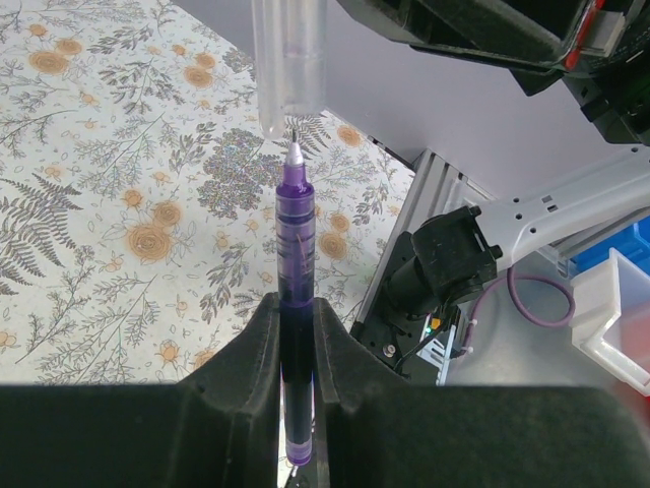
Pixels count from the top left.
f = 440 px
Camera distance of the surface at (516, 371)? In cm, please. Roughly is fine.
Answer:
Roughly 58 centimeters.
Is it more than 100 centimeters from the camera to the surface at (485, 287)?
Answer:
nope
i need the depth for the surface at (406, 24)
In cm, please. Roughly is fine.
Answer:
The camera is 12 centimeters from the surface at (406, 24).
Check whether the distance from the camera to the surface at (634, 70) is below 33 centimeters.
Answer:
yep
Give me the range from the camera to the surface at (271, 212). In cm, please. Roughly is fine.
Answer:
Close to 54 centimeters.
